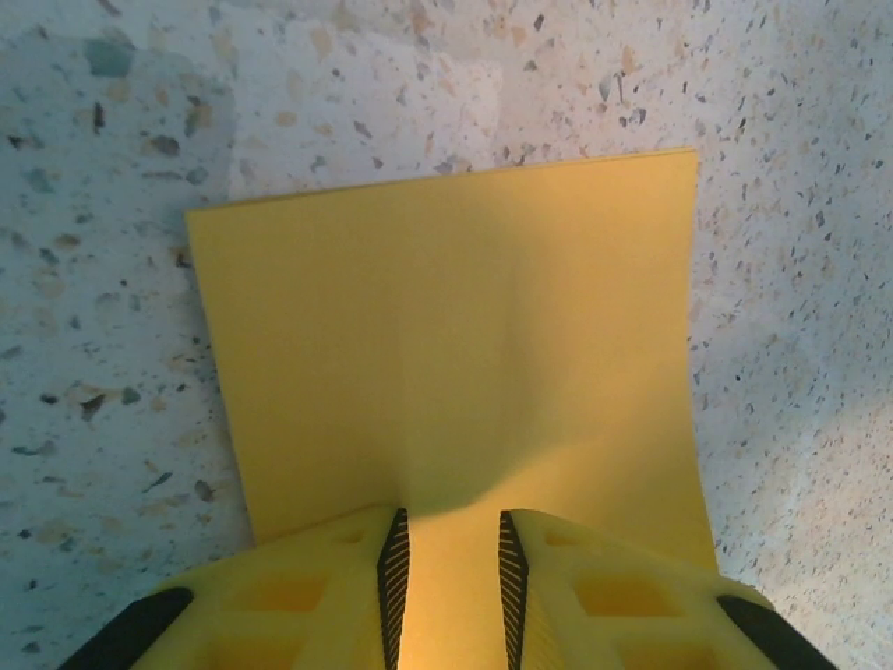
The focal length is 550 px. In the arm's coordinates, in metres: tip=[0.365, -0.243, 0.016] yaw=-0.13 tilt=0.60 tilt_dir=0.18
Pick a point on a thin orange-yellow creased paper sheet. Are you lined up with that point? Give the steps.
Thin orange-yellow creased paper sheet: at (456, 349)
Where the gripper would land, going straight down: (436, 516)
Gap right in the image ≈ 0.004 m
Gap up in the image ≈ 0.031 m
Image right, in the arm's axes = (cos(yaw), sin(yaw)) = (cos(-0.13), sin(-0.13)) = (0.992, -0.130)
Image up, in the arm's axes = (-sin(yaw), cos(yaw)) = (0.130, 0.992)
Move = gap right × image right + gap up × image up = 0.004 × (0.992, -0.130) + 0.031 × (0.130, 0.992) = (0.008, 0.030) m
Goal = tip + move = (0.365, -0.243) + (0.008, 0.030) = (0.373, -0.213) m
Distance to move = √(0.008² + 0.030²) = 0.031 m
Lined up (within 0.02 m)? 0.031 ≥ 0.02, so no
